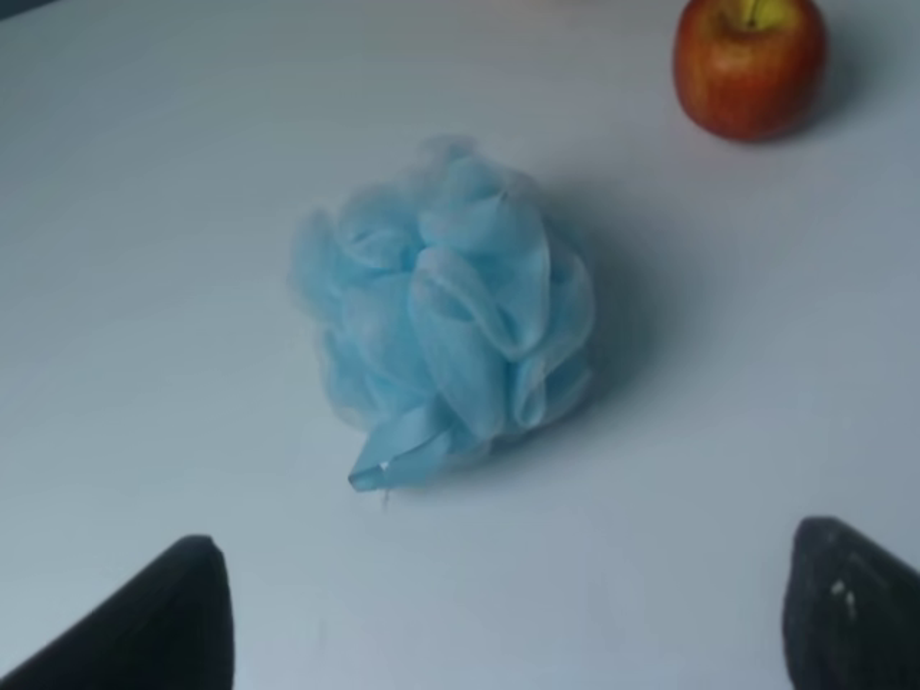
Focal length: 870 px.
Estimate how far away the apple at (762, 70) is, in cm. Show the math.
Actual size ~ 7.5 cm
Edge pixels: (673, 70), (822, 70)
Size in the image = 822 - 673 = 149 px
Distance = focal length * actual size / size in the image = 870 * 7.5 / 149 = 43.8 cm
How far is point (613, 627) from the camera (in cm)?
38.7
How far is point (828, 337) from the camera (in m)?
0.45
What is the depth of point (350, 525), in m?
0.41
